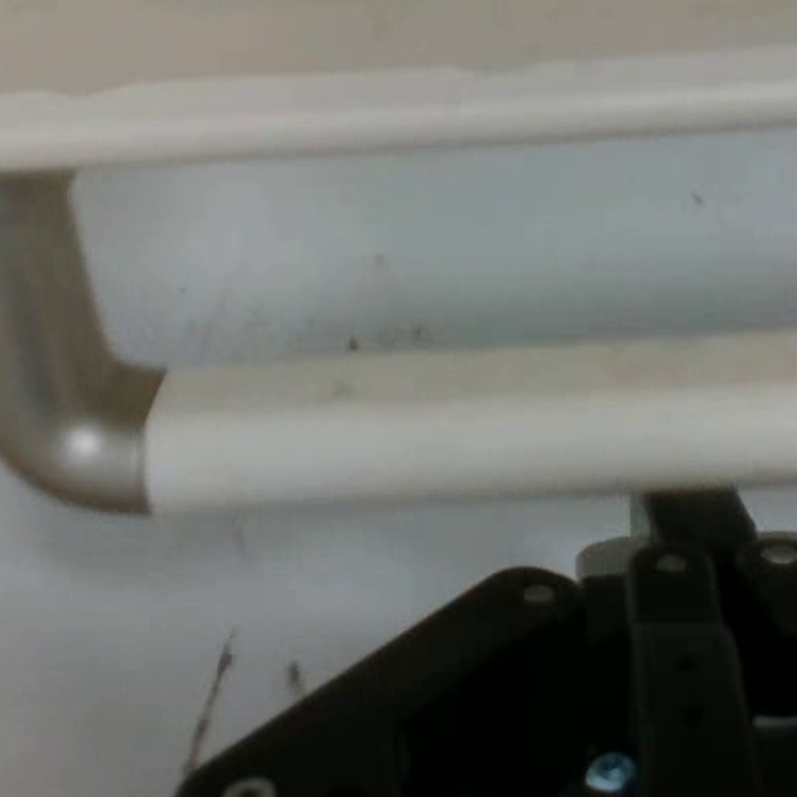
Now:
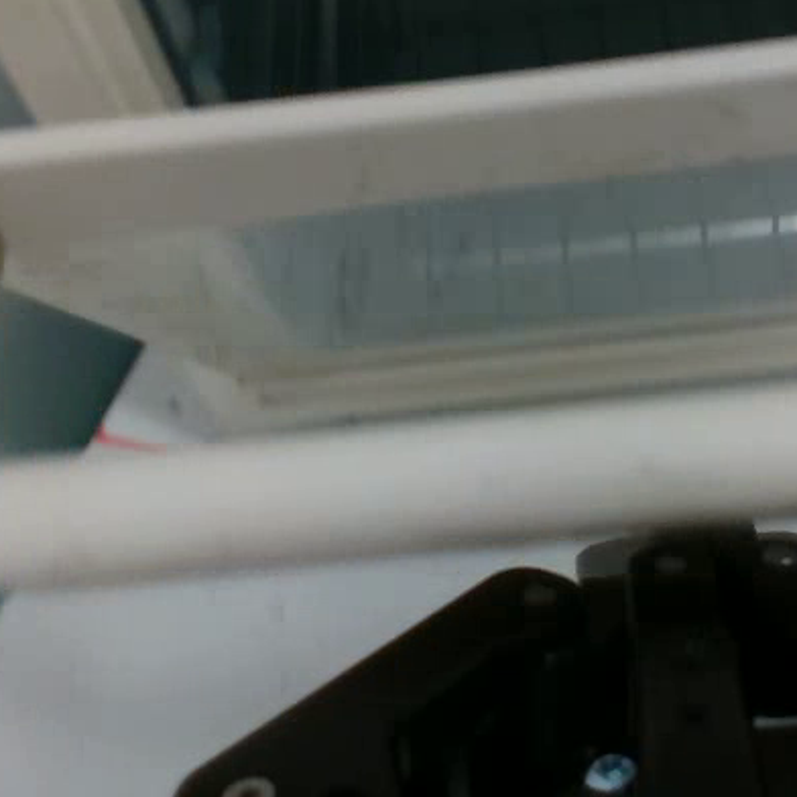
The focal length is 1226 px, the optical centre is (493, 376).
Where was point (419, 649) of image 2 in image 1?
on the gripper
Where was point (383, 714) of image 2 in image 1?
on the gripper
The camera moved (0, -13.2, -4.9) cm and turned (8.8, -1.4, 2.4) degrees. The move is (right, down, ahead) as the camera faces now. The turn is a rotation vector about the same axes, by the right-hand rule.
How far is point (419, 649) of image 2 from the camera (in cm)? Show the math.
In image 1: it moves with the camera, so can't triangulate
Depth: about 13.0 cm
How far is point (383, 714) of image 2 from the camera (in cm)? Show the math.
In image 1: it moves with the camera, so can't triangulate
Depth: about 11.8 cm
